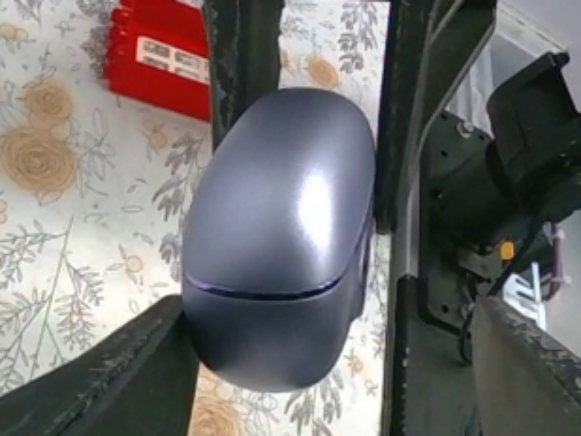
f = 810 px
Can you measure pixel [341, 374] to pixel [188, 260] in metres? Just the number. 0.367
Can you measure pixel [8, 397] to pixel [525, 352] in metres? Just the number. 0.066
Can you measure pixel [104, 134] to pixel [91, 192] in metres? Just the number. 0.042
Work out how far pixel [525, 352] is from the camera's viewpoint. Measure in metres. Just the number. 0.108
